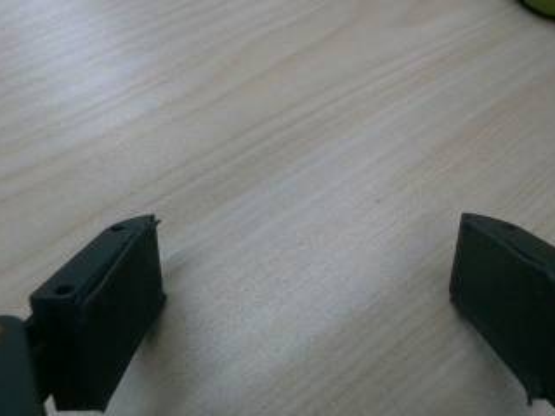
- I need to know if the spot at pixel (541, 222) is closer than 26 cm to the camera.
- Yes.
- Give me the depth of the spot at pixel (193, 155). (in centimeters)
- 12.7 cm.
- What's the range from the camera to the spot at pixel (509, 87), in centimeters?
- 14.2 cm.
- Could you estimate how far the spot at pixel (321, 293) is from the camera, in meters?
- 0.104 m.
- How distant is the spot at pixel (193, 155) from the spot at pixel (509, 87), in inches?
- 4.7 in.
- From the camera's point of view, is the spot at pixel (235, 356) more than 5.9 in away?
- No.
